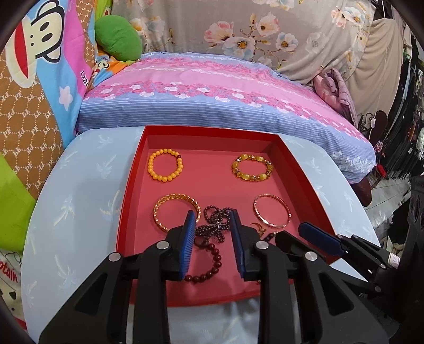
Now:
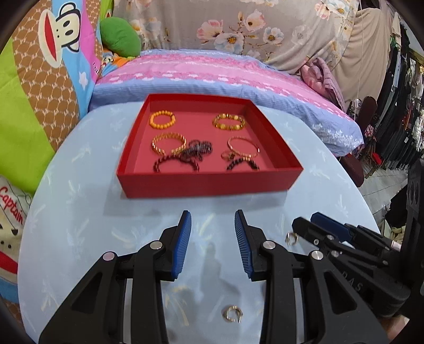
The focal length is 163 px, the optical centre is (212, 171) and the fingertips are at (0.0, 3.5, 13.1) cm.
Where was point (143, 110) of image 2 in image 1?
[140, 149]
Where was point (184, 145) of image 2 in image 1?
[198, 217]
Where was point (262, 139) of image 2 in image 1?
[291, 193]
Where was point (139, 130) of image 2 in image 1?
[135, 185]
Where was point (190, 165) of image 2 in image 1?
[208, 250]
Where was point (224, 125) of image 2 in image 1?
[248, 175]
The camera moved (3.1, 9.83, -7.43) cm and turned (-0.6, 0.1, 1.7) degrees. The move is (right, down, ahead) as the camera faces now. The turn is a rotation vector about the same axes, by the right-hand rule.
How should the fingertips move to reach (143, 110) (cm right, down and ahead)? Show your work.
Match in image 1: (140, 149)
Lens distortion: too large to triangulate
Estimated depth ~ 27.6 cm
Right of the camera ~ -13.0 cm
Down from the camera ~ -11.7 cm
From the fingertips = (right, down, depth) - fingertips = (-13.0, -11.7, 27.6) - (0.0, 3.5, 13.1) = (-13.0, -15.2, 14.5) cm
Would closing now pinch that exact spot? no
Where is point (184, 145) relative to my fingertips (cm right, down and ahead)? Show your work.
Match in image 1: (198, 217)
Lens distortion: small
Corrected for the turn = (198, 217) rotated by (0.6, -0.1, -1.7) degrees = (199, 216)
Parallax in y = 216 - 145 = 71 px
Pixels from centre = 216 - 171 = 45 px
Depth = (focal length * move down - pixels from centre * move ahead) / parallax = (163 * 9.83 - 45 * (-7.43)) / 71 = (1602.29 - (-334.35)) / 71 = 1936.64 / 71 = 27.3 cm
Right of the camera ~ -4.7 cm
Down from the camera ~ -4.5 cm
From the fingertips = (right, down, depth) - fingertips = (-4.7, -4.5, 27.3) - (0.0, 3.5, 13.1) = (-4.7, -8.0, 14.2) cm
Would closing now pinch that exact spot? no
